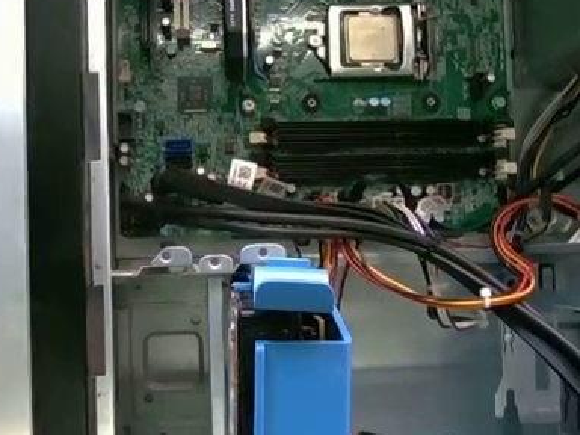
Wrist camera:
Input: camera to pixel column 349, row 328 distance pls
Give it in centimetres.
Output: Its depth is about 38.4 centimetres.
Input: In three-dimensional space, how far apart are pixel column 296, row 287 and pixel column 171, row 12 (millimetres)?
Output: Looks like 290 millimetres.
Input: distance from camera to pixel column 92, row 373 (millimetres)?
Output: Its depth is about 201 millimetres.
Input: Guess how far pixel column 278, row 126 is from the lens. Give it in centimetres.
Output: Close to 36.5 centimetres.
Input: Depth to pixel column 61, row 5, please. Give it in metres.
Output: That's 0.206 metres.
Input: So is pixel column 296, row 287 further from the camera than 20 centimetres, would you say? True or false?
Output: False.
